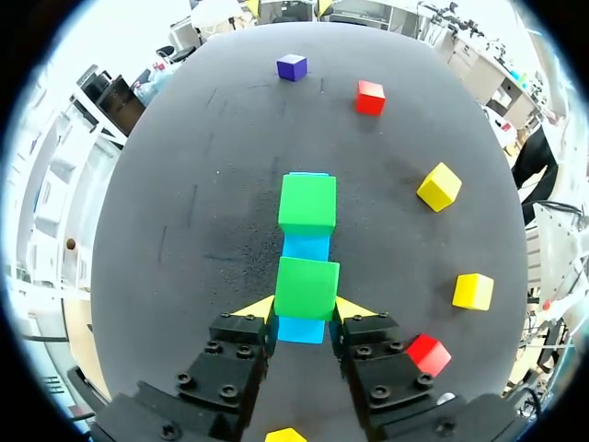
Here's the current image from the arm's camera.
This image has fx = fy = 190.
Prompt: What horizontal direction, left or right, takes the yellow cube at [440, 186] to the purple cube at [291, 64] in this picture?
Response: left

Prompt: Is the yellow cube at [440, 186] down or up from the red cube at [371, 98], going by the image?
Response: down

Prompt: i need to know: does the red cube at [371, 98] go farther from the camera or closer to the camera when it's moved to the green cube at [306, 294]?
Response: closer

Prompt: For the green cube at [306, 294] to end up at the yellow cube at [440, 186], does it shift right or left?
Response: right

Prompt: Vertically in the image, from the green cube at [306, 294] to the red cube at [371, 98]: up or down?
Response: up

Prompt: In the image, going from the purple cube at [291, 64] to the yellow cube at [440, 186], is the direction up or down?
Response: down

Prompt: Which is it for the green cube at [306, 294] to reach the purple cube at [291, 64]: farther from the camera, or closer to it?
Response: farther

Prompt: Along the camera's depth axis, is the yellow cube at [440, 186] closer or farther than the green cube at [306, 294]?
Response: farther

